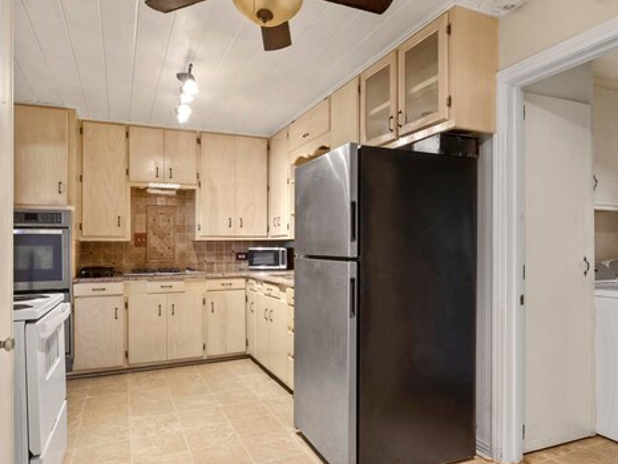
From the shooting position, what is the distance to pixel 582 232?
8.44 ft

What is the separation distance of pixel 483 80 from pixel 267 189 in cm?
296

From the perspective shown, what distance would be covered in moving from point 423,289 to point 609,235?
2.48m

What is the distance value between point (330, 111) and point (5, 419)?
9.21 ft

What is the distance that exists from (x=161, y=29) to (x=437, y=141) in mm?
1691

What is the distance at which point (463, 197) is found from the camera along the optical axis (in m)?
2.29

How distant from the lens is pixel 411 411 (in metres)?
2.15

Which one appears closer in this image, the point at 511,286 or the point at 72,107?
the point at 511,286

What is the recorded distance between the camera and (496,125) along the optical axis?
2.25 meters

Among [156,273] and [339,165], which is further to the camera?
[156,273]

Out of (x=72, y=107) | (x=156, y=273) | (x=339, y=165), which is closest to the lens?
(x=339, y=165)

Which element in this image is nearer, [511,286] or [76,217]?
[511,286]

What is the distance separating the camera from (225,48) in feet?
8.59

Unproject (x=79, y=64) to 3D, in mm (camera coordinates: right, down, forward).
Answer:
(-1583, -1154, 2844)

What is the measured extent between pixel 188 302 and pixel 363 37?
2943mm

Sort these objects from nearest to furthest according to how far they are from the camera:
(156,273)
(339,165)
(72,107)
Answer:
(339,165) < (72,107) < (156,273)

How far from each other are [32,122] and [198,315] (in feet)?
7.52

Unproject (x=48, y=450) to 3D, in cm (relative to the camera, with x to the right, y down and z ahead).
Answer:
(-115, 96, 182)

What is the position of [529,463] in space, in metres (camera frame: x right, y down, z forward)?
(1.20, 1.25, 2.25)

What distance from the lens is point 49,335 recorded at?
1.84 meters

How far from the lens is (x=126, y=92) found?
3368mm

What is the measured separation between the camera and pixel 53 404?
6.44 feet

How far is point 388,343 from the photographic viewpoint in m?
2.12
